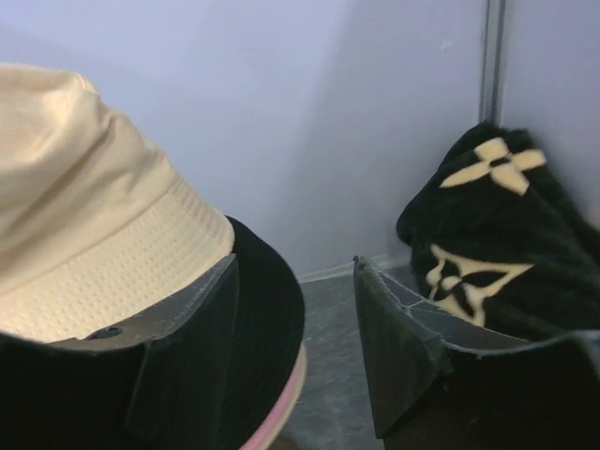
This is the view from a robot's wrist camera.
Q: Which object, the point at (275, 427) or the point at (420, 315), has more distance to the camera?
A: point at (275, 427)
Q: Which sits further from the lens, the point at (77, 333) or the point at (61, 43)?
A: point at (61, 43)
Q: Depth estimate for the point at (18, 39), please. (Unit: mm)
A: 577
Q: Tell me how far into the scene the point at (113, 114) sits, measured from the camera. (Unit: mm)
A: 203
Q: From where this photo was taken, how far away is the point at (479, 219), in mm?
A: 473
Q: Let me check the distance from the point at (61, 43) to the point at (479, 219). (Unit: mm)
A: 686
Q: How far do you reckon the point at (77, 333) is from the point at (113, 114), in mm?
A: 119
